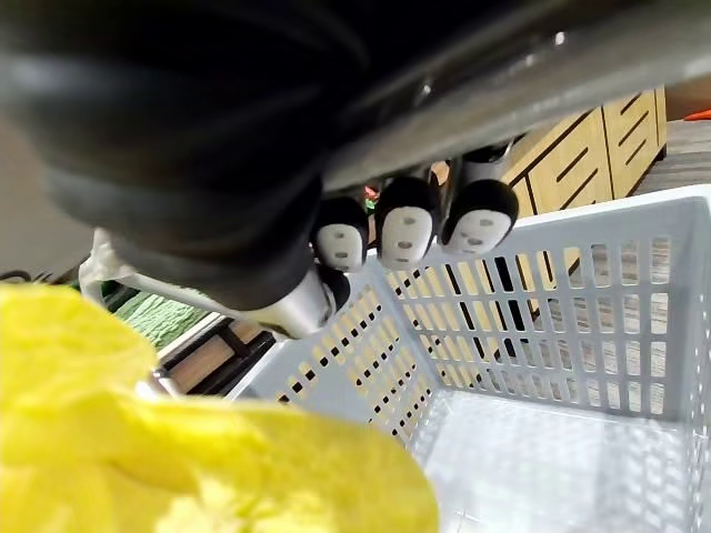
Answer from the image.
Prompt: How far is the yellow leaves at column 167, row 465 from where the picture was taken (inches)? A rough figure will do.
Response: 4 in from the camera.

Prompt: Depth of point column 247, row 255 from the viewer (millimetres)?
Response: Depth: 68 mm.

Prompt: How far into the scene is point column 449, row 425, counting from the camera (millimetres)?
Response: Looks like 338 mm.

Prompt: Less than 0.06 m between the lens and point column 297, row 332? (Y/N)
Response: N.

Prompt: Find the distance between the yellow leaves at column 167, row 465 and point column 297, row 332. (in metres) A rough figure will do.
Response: My estimate is 0.05 m.

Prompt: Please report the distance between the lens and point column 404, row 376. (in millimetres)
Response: It's about 343 mm away.

